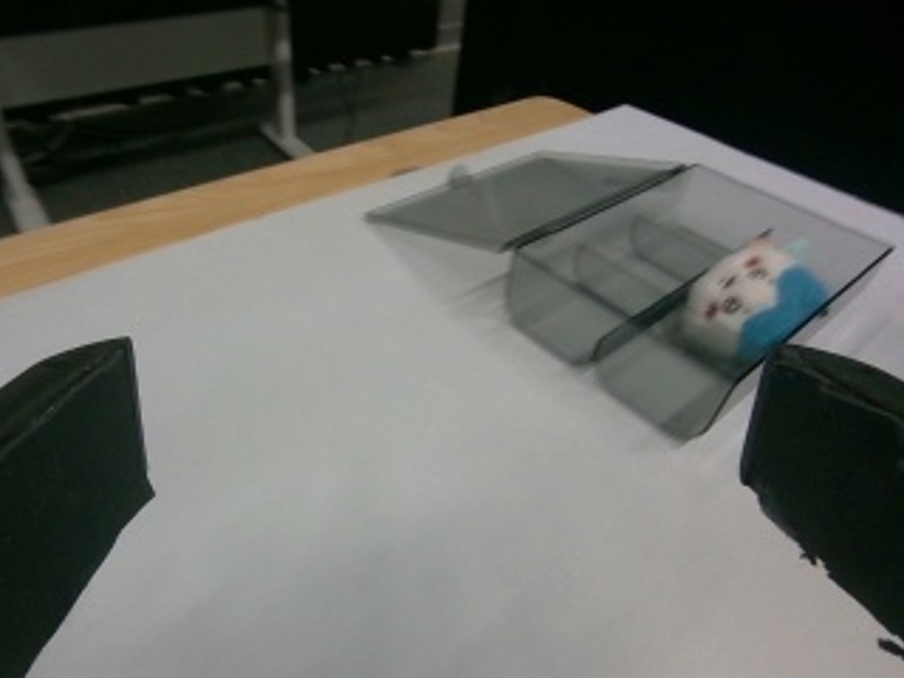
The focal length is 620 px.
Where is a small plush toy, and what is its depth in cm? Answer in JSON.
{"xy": [755, 295], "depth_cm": 30.6}
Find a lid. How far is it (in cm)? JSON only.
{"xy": [498, 207], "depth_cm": 43.5}
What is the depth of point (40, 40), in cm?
140.2
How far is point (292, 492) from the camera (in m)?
0.253
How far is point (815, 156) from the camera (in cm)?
78.2
